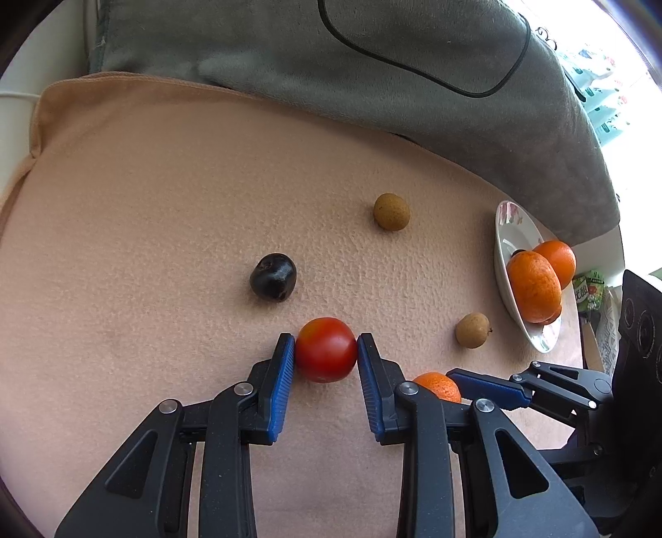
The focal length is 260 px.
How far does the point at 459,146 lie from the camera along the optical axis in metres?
0.16

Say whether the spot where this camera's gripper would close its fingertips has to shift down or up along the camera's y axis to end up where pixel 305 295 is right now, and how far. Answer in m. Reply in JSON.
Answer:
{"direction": "up", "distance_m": 0.025}

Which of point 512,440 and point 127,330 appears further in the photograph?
point 127,330

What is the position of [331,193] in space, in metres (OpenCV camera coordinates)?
(0.004, -0.049, 0.146)

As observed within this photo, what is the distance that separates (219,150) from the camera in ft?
0.45

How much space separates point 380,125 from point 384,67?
4.3 cm

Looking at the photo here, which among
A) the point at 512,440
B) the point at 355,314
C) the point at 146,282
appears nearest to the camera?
the point at 512,440

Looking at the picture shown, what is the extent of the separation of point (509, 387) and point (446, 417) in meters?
0.07

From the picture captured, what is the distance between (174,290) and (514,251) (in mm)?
270

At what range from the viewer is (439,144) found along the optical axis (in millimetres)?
159

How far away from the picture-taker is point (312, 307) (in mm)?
126

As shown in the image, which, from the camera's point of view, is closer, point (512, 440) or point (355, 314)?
point (512, 440)

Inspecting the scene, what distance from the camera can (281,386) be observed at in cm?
8.1

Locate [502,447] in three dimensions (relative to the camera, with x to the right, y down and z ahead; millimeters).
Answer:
(51, 50, 47)

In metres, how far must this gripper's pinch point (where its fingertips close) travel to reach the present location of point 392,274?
0.05

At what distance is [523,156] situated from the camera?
0.497ft

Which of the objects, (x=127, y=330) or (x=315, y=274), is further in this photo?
(x=315, y=274)

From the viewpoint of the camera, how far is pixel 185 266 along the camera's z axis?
0.11m

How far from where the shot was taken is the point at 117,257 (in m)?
0.10

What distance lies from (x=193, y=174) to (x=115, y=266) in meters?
0.07

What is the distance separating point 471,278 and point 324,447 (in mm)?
149

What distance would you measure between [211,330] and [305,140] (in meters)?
0.13

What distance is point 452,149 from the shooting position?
0.16 meters

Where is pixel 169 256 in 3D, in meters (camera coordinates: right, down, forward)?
(-0.076, -0.009, 0.108)

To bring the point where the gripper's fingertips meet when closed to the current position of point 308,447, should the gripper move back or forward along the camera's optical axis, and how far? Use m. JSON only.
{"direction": "back", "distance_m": 0.026}

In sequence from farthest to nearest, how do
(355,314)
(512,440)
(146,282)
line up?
(355,314) > (146,282) > (512,440)

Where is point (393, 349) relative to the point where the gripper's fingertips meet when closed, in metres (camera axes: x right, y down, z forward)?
(0.038, 0.005, 0.000)
